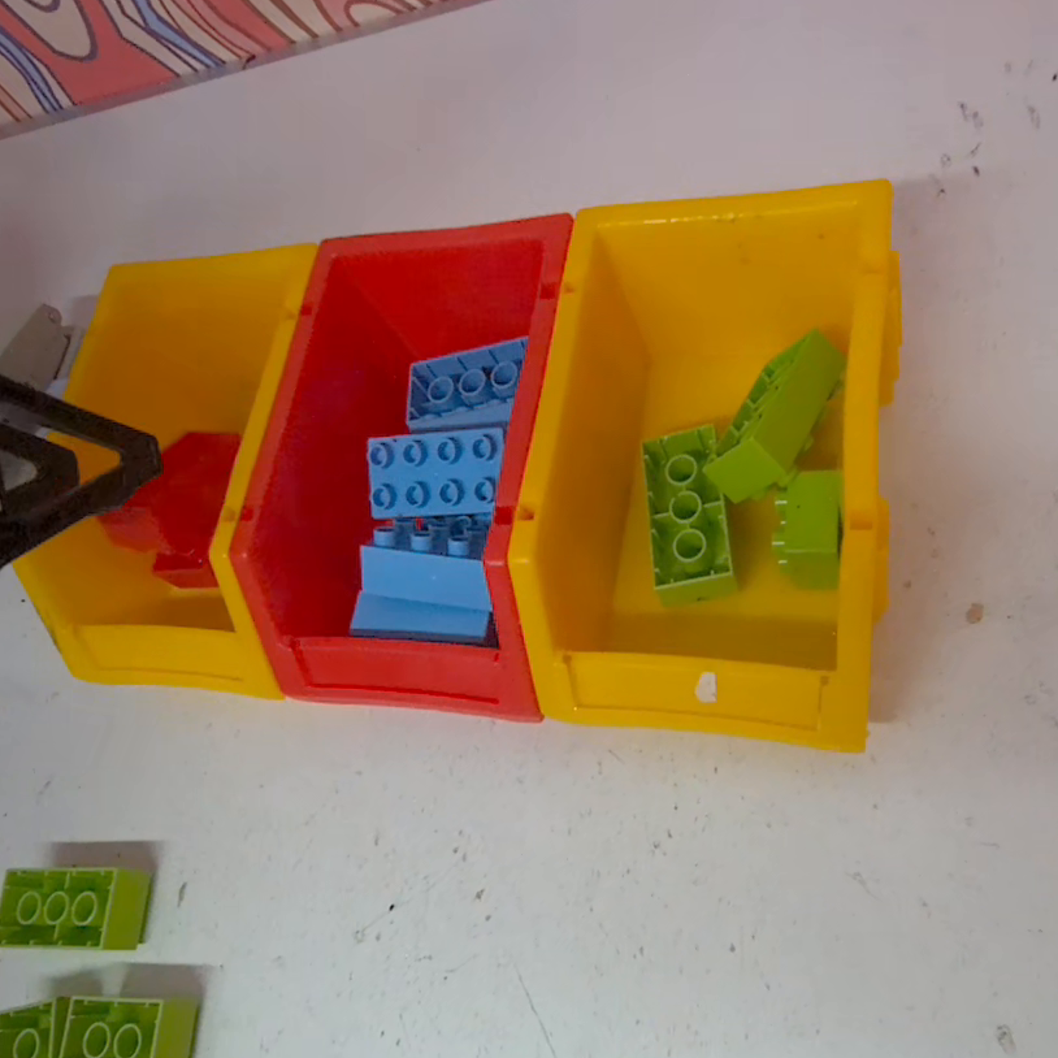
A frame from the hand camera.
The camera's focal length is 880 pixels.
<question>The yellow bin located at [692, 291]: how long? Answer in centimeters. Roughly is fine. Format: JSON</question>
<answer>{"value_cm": 18}</answer>
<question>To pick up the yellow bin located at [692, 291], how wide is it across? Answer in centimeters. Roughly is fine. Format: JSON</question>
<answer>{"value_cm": 12}</answer>
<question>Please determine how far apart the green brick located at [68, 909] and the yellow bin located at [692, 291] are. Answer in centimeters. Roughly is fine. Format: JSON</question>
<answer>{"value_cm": 36}</answer>
